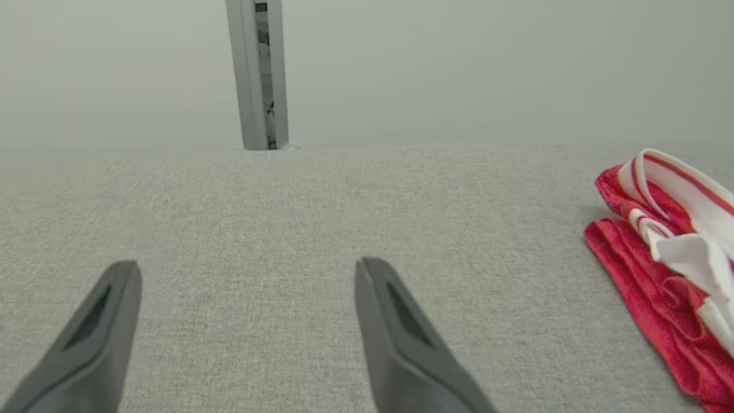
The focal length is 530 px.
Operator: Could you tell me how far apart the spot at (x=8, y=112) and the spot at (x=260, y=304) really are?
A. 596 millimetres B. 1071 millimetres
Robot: A
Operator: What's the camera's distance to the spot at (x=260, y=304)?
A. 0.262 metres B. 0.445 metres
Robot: A
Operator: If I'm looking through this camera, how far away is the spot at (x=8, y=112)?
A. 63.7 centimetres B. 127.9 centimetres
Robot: A
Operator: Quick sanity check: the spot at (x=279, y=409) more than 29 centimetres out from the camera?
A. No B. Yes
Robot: A
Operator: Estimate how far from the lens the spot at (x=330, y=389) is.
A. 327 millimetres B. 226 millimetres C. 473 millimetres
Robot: B
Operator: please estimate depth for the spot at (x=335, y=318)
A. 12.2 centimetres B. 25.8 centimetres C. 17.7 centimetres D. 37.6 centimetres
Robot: B
